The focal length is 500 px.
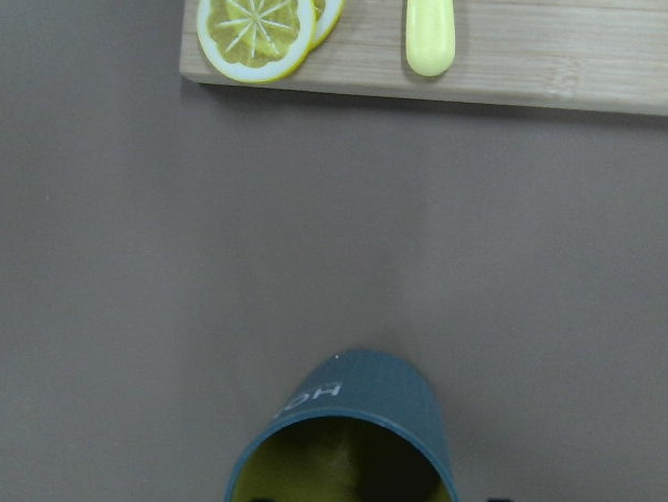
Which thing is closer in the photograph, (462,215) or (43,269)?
(462,215)

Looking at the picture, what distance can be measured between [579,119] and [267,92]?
0.157 meters

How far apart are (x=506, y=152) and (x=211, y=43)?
0.155 meters

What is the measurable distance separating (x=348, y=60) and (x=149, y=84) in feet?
0.374

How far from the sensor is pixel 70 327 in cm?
29.1

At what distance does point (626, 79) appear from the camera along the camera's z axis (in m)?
0.221

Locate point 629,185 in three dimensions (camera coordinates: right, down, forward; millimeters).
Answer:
(142, -31, 239)

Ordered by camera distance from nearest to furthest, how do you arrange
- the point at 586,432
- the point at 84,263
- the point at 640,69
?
the point at 640,69, the point at 586,432, the point at 84,263

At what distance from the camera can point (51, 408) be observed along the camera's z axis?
29.6 cm

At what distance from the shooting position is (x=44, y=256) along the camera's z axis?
29.1cm

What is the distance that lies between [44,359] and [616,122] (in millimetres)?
335

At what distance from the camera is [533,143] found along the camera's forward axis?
245 millimetres

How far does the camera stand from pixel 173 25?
0.271 metres

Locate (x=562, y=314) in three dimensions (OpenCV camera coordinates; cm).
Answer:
(11.3, 3.1, 24.8)

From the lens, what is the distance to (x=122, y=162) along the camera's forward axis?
28.0 centimetres

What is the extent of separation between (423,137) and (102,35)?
0.187 m

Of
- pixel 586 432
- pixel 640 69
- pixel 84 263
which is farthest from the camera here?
pixel 84 263

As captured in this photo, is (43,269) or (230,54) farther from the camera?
(43,269)

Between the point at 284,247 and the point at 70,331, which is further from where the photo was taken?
the point at 70,331

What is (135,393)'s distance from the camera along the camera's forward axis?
28.7cm

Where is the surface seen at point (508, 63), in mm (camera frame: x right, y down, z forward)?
(80, -86, 228)

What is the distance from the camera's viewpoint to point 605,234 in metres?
0.242

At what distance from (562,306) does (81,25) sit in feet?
0.984
